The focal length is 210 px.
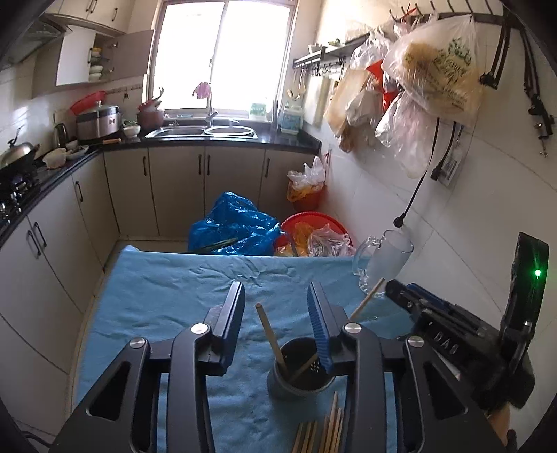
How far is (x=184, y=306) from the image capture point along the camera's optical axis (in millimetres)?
371

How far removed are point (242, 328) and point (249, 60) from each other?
1.874m

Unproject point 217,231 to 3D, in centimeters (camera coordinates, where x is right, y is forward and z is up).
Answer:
(-22.1, 77.9, 0.2)

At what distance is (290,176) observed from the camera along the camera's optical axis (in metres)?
1.182

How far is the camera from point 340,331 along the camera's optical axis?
0.268 feet

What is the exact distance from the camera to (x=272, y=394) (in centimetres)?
26.3

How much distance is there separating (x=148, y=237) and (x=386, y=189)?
1582 mm

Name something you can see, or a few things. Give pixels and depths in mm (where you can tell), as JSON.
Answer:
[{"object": "blue towel", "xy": [167, 279], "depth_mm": 412}, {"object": "dark perforated holder", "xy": [299, 370], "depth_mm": 242}, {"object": "sink", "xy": [202, 131]}]

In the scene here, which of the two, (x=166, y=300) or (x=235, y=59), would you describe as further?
(x=235, y=59)

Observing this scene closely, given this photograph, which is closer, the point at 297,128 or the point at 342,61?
the point at 342,61

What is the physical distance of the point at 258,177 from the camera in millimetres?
1332

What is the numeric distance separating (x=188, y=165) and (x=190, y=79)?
35.03 inches

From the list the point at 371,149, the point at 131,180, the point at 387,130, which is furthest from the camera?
the point at 131,180

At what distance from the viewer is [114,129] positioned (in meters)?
0.994

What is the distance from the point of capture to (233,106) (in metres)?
1.555

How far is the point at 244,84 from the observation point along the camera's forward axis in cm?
146.0

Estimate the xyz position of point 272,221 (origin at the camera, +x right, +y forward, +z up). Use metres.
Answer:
(-0.015, 0.765, 0.039)

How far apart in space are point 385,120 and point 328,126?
0.720m
